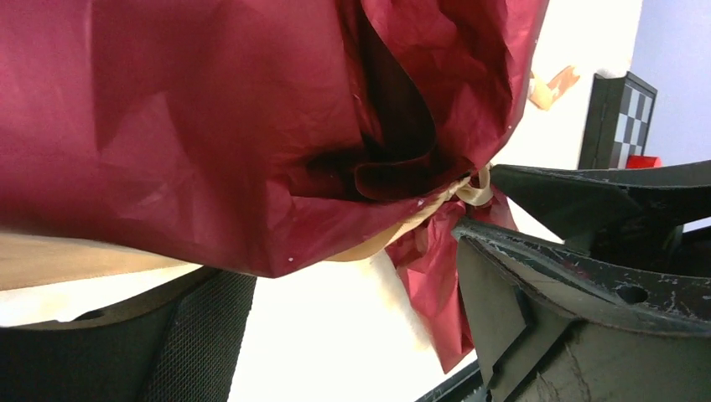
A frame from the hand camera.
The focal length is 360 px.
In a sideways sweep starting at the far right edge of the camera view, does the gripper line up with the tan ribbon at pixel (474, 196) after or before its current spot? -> before
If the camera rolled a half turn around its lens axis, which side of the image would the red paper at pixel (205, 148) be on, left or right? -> right
